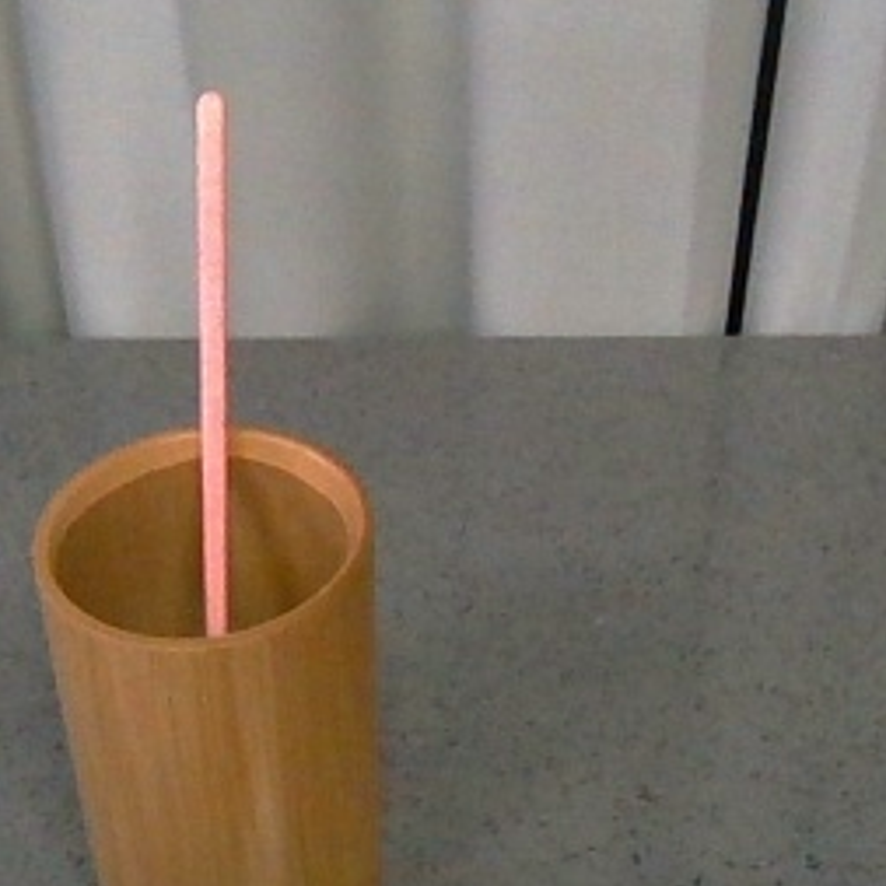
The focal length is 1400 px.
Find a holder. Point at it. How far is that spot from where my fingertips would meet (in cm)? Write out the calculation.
Where the fingertips would meet: at (500, 607), depth ≈ 10.0 cm
Holder: at (215, 716), depth ≈ 31.0 cm
Ahead = object depth - fingertip depth = 31.0 - 10.0 = 21.0 cm
Right of the fingertips ≈ -4.7 cm
Down from the fingertips ≈ 7.2 cm
Total distance = sqrt(ahead^2 + right^2 + down^2) = sqrt(21.0^2 + (-4.7)^2 + 7.2^2) = 22.7 cm
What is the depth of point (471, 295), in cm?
66.9
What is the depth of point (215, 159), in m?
0.357
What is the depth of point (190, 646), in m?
0.301
